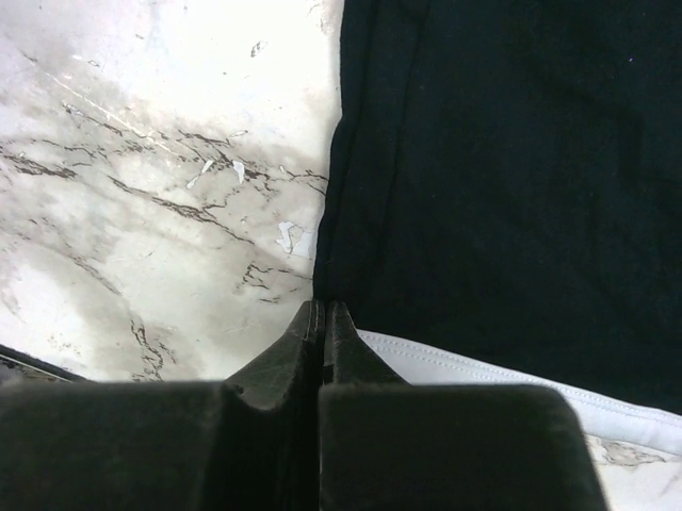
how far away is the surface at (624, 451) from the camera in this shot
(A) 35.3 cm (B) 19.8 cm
(B)
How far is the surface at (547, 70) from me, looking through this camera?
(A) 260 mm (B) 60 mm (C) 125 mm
(C)
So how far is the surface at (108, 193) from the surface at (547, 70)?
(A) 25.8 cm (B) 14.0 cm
(B)
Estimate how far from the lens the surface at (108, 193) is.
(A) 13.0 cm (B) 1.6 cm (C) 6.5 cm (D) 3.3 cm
(A)
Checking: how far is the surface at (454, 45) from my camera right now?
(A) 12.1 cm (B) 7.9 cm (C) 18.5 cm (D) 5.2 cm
(A)
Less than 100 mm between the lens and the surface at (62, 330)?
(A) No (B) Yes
(A)
